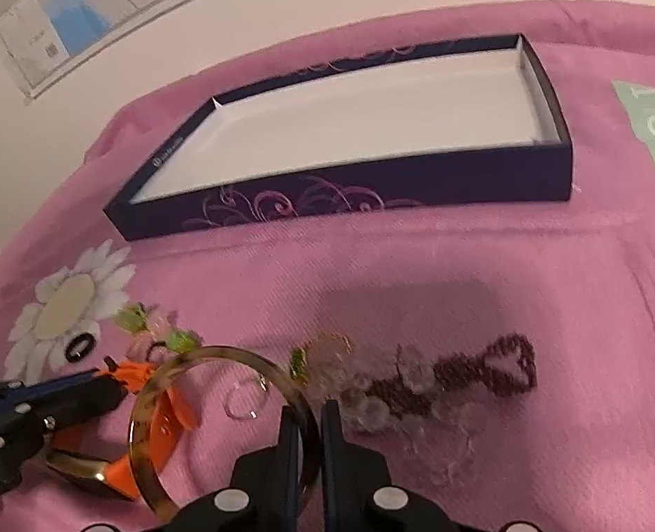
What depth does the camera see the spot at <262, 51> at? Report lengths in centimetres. about 44.5 centimetres
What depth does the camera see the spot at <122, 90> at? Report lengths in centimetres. about 54.5 centimetres
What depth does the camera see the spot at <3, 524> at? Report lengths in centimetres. about 14.0 centimetres
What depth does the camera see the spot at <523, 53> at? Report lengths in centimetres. about 28.4 centimetres
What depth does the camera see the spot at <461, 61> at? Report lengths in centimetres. about 31.0 centimetres
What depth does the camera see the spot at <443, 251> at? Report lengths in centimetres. about 18.2 centimetres
